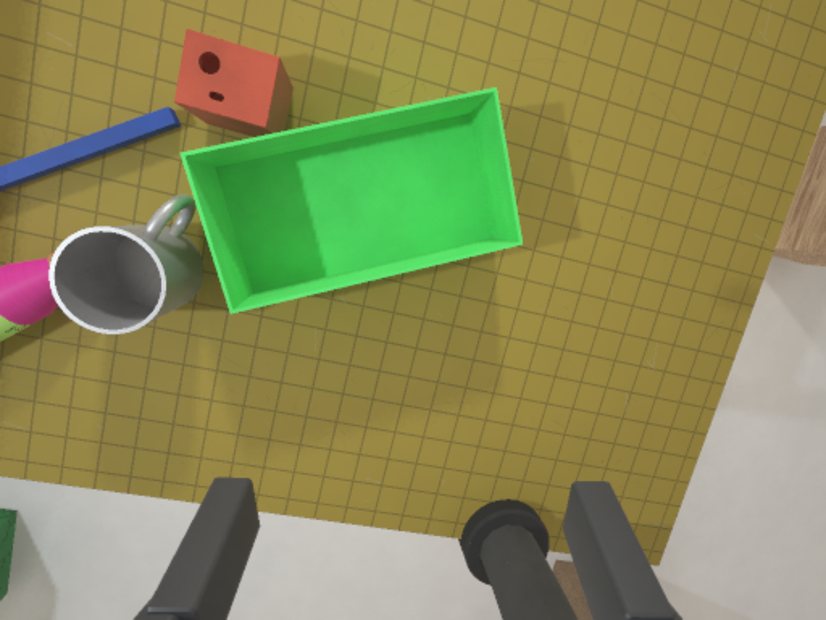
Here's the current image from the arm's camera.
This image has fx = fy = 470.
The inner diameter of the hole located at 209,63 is 1.4 cm.
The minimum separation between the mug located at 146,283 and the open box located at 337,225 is 1.0 cm.
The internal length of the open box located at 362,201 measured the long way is 22.0 cm.
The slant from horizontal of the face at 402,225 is 0 degrees.
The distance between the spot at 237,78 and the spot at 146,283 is 19.2 cm.
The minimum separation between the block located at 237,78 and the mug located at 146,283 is 5.8 cm.
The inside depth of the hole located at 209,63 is 1.3 cm.
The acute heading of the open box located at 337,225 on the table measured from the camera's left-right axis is 13 degrees.
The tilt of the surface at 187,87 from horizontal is 0 degrees.
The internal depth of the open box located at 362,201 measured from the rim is 7.3 cm.
